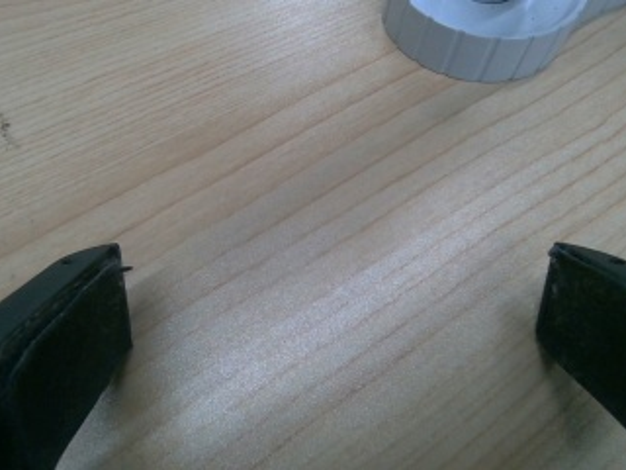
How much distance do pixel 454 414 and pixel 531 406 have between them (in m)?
0.016

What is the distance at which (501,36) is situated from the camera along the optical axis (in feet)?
0.395

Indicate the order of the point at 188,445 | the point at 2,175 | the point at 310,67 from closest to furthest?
the point at 188,445 → the point at 2,175 → the point at 310,67

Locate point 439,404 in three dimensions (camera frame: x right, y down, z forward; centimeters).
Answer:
(2.6, 3.5, 9.0)

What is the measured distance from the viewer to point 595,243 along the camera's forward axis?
4.28 inches

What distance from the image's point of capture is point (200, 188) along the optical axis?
0.364 ft

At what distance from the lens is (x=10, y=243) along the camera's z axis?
0.101m

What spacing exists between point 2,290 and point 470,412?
0.357 ft

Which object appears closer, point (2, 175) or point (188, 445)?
point (188, 445)

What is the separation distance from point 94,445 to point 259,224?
6.0 cm

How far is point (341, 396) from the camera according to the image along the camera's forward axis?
90 millimetres

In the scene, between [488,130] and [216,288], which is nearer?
[216,288]

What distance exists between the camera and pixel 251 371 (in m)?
0.091

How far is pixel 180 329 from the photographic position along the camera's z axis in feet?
0.309

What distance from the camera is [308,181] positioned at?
11.4 cm

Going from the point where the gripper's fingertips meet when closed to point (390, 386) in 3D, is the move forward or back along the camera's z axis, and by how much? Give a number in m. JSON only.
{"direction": "back", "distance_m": 0.023}

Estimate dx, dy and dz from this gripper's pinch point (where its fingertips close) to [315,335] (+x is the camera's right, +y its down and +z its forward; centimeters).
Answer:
(-0.2, 1.5, -1.9)

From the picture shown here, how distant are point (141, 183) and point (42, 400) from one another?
0.214 ft

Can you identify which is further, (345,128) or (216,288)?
(345,128)

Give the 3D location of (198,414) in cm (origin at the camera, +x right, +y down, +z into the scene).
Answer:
(-2.4, 3.7, 8.7)

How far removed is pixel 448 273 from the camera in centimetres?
10.3

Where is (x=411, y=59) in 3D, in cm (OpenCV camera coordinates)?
(3.1, -5.5, 13.5)

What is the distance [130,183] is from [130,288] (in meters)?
0.030

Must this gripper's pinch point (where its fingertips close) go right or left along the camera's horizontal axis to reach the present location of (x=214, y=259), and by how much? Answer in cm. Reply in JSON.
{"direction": "left", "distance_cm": 2.6}

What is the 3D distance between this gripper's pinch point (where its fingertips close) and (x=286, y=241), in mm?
14

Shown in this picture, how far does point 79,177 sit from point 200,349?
0.194 ft

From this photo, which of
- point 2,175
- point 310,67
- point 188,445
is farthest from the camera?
point 310,67
